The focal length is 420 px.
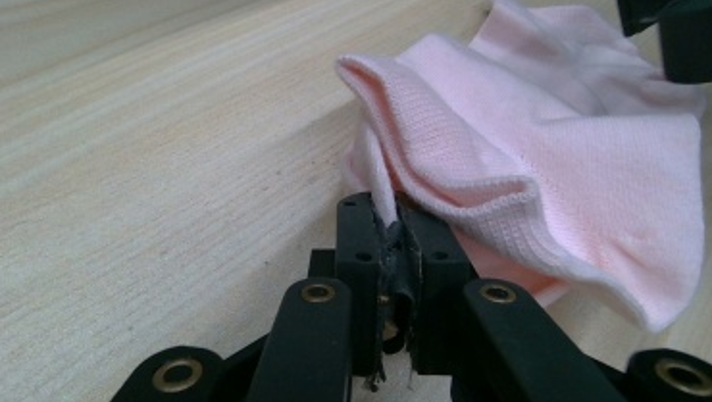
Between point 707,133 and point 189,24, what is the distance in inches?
8.45

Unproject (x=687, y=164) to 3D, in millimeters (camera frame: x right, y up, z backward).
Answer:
(74, 8, -94)

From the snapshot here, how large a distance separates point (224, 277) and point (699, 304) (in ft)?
0.47

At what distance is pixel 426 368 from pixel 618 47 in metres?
0.18

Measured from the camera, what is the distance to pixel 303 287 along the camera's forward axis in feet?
0.22

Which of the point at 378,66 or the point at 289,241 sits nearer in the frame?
the point at 378,66

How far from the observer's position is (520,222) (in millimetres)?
84

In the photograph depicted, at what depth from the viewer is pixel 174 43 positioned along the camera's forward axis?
0.470ft

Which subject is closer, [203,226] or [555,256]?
[555,256]

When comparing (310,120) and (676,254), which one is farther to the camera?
(310,120)

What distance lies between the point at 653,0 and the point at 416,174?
0.317 ft

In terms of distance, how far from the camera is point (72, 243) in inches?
3.94

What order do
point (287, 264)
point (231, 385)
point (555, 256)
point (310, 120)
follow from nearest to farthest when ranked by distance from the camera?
1. point (231, 385)
2. point (555, 256)
3. point (287, 264)
4. point (310, 120)

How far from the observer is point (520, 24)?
0.18 m

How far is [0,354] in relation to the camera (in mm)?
85

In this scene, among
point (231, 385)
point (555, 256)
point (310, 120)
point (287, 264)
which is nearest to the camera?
point (231, 385)

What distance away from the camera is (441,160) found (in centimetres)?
8.9

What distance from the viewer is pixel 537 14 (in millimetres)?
193

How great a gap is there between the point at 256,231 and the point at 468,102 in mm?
66

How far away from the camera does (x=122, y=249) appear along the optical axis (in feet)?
0.34

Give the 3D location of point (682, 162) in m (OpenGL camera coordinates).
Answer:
(0.072, 0.009, -0.094)

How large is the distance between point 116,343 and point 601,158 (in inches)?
4.59

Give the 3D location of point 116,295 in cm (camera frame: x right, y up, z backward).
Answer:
(-5.6, -2.2, -9.6)
